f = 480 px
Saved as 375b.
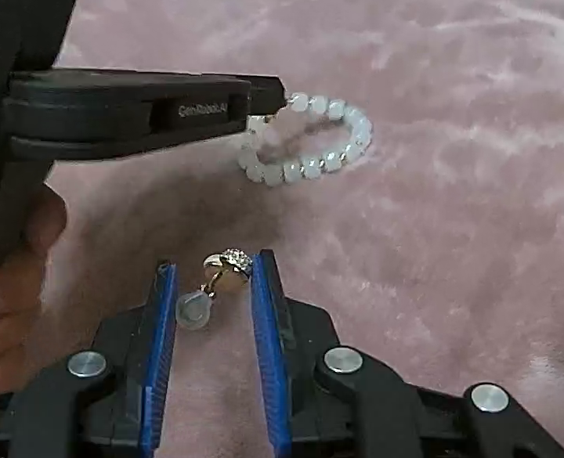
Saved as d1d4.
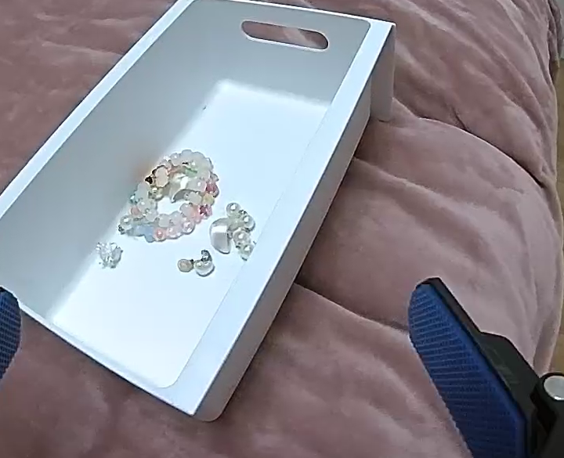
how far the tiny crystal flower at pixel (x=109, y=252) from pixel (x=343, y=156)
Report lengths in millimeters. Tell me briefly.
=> About 190 millimeters apart.
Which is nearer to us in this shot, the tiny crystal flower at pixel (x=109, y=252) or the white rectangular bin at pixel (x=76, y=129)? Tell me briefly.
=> The white rectangular bin, by the look of it.
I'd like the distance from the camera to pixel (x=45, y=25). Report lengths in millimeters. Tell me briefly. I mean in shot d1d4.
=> Close to 500 millimeters.
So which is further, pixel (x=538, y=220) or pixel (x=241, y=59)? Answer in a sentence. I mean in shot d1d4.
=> Pixel (x=241, y=59) is more distant.
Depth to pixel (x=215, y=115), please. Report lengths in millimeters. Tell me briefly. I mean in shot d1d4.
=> 424 millimeters from the camera.
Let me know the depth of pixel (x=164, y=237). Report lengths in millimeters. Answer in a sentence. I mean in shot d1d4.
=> It's 360 millimeters away.
